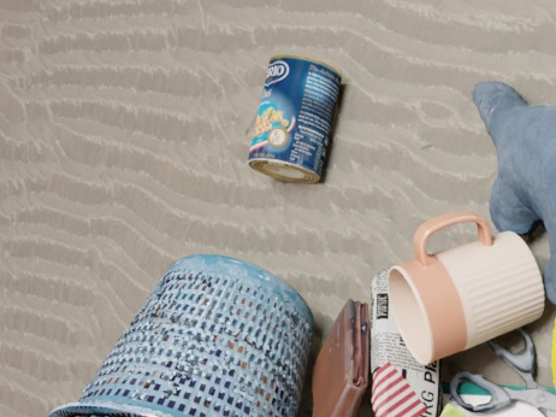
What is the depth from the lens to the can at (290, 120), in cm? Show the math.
Edge pixels: (307, 59), (281, 181)
Physical span across the line of sight ≈ 12.5 cm
Span in the image = √((307 − 281)² + (181 − 59)²) = 125 px
Focal length ≈ 1100 px
Depth = focal length × physical span / span in the image = 1100 × 12.5 / 125 = 110.0 cm
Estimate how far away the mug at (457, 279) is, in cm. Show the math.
Edge pixels: (391, 316), (534, 257)
Physical span across the line of sight ≈ 12.6 cm
Span in the image = √((534 − 391)² + (316 − 257)²) = 155 px
Depth = focal length × physical span / span in the image = 1100 × 12.6 / 155 = 89.4 cm
